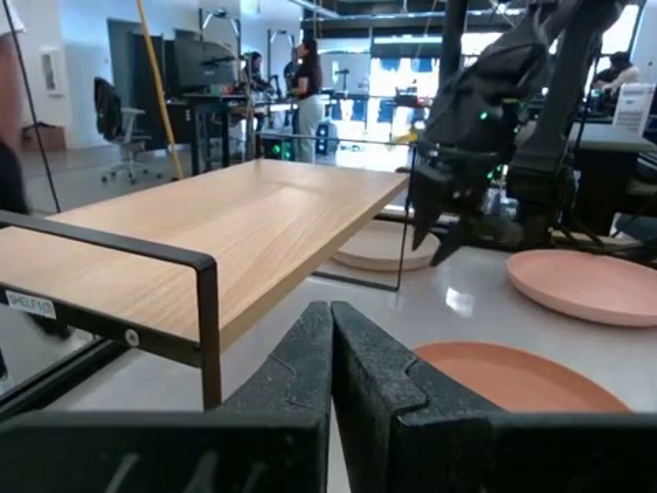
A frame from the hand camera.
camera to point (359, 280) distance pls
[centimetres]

58.6 cm

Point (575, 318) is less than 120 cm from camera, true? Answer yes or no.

yes

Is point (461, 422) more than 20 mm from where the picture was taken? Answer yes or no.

yes

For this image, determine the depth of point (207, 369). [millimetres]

176 mm

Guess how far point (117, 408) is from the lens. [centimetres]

32.6 cm

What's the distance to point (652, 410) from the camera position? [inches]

14.7 in

